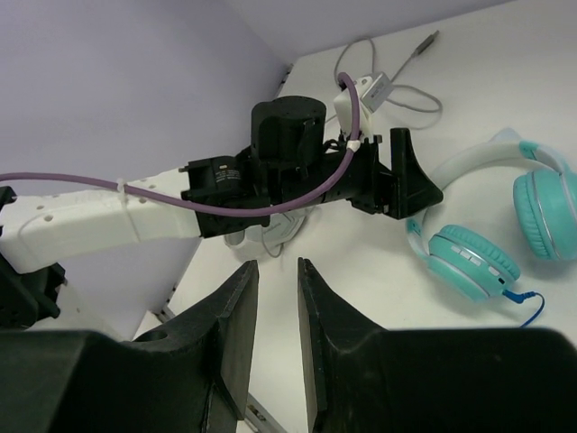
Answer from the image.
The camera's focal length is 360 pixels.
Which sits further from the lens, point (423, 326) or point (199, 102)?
point (199, 102)

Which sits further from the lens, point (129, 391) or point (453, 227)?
point (453, 227)

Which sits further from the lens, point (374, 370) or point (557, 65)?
point (557, 65)

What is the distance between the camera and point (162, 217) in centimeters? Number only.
33.9

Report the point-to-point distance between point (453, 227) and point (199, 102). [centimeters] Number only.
67.9

